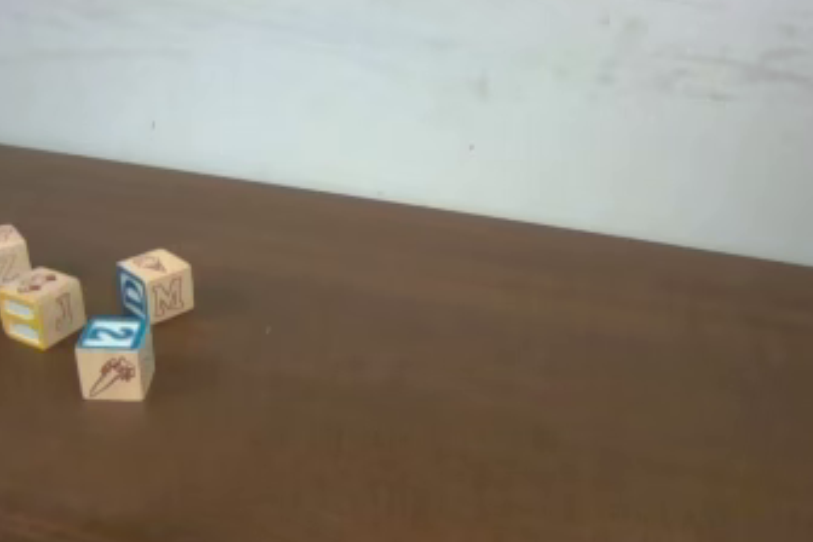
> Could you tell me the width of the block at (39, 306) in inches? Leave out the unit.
1.8
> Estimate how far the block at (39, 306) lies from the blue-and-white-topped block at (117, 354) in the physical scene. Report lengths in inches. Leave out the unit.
2.7
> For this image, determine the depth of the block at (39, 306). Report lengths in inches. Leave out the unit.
16.1
